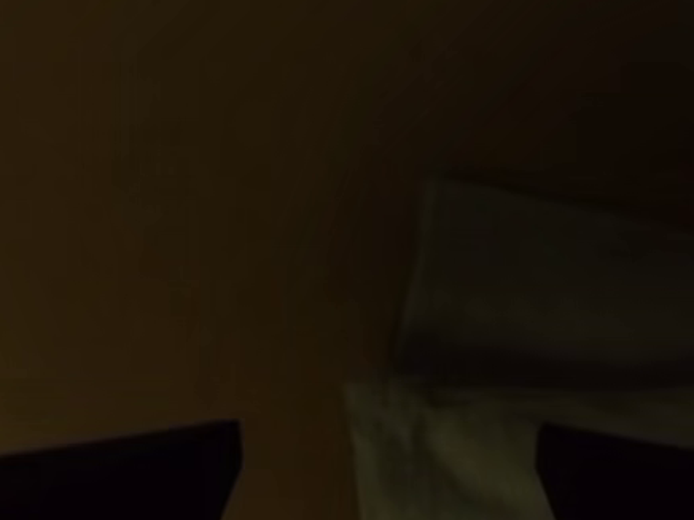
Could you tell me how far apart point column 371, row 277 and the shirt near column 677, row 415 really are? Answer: Approx. 0.13 metres
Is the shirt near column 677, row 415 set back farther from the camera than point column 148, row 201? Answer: No
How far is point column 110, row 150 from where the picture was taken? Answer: Approx. 0.22 metres
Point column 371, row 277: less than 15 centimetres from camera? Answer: No
